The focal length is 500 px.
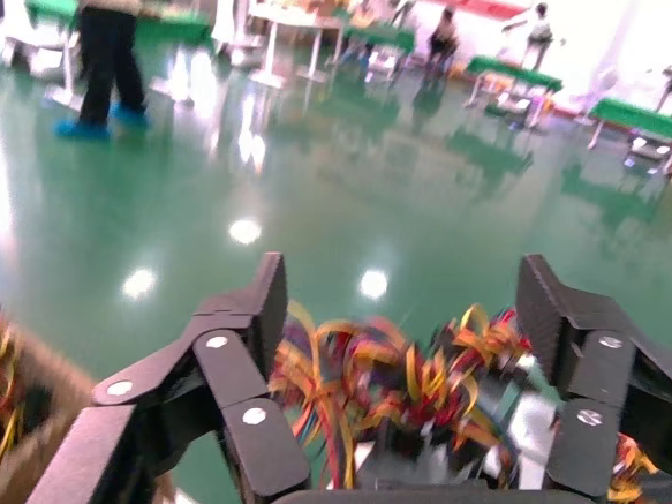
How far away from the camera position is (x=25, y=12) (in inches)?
153.42

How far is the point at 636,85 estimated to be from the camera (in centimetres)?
515.3

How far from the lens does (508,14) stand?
5474 mm

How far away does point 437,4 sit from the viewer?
18.623 feet

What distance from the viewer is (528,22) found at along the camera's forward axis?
533.1 centimetres

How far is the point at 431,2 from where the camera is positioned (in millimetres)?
5694

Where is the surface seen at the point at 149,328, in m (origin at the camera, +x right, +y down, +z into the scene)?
(-0.644, 0.264, 1.789)

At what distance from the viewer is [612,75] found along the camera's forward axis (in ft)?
17.177

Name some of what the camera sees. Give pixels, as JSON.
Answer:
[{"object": "blurred wires", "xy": [397, 384]}]

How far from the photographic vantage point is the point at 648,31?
4.947 meters
